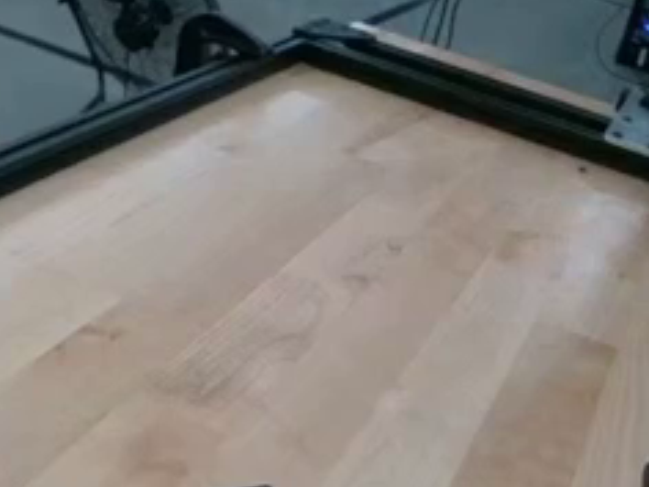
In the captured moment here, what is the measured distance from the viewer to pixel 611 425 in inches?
17.14

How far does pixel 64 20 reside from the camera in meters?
3.503

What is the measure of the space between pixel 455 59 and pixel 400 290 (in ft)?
1.539

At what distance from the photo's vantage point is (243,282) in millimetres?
498

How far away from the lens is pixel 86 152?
23.55 inches

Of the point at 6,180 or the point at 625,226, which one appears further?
the point at 625,226

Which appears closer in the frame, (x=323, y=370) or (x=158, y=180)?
(x=323, y=370)

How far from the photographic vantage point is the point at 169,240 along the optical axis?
52.3 centimetres

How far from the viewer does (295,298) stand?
49.2cm

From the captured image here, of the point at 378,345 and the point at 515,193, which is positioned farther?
the point at 515,193

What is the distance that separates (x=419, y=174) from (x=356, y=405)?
0.287 meters

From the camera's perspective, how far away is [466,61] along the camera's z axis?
924 millimetres

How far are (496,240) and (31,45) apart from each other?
9.587ft

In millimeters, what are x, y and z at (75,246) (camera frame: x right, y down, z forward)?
(-136, 3, 499)

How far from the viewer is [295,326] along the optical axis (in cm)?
46.7

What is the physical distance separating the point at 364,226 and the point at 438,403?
0.177 m

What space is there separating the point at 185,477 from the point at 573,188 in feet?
1.457

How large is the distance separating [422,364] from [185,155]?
0.845 ft

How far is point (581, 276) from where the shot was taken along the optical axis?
0.572 m

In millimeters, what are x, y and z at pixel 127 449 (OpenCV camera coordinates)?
(-81, 86, 366)

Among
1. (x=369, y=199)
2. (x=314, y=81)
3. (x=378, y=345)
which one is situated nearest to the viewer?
(x=378, y=345)

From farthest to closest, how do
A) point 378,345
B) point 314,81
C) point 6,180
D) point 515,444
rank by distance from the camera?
1. point 314,81
2. point 6,180
3. point 378,345
4. point 515,444

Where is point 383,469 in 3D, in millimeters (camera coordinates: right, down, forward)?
(26, 99, 380)
